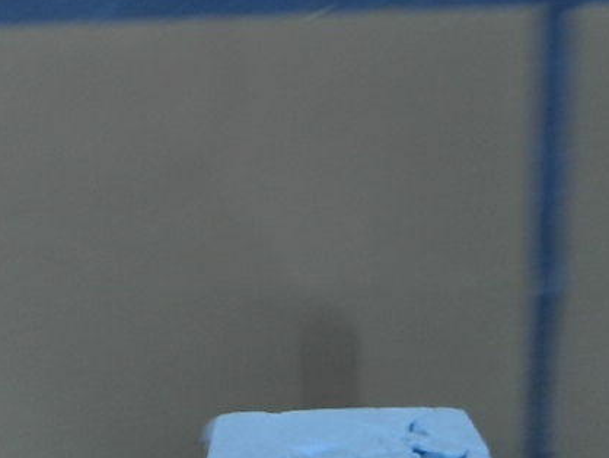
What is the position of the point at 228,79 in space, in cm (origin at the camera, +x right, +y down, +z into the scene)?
(-2.2, -4.3, 19.3)

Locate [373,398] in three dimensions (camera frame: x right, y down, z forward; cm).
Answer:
(2.0, 5.0, 20.3)

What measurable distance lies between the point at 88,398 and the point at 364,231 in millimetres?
94

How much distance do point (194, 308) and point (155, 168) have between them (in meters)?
0.042

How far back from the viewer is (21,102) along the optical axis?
190 millimetres

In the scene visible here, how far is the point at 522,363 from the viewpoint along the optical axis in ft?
0.672

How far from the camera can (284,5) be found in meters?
0.192

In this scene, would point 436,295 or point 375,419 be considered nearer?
point 375,419

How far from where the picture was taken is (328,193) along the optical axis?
197 mm

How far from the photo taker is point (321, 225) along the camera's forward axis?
198 mm

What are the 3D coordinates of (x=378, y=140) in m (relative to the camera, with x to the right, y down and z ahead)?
(0.021, -0.026, 0.197)

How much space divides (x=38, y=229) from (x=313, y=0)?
0.335 ft

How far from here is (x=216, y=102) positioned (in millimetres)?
193

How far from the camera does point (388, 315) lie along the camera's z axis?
0.201 m

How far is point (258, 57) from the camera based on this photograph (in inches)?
7.58

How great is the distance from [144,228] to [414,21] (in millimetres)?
98

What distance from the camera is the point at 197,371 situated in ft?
0.652

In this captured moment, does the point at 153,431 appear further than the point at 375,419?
Yes

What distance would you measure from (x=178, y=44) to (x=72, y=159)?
0.045 metres

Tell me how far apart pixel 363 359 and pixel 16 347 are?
0.329 feet
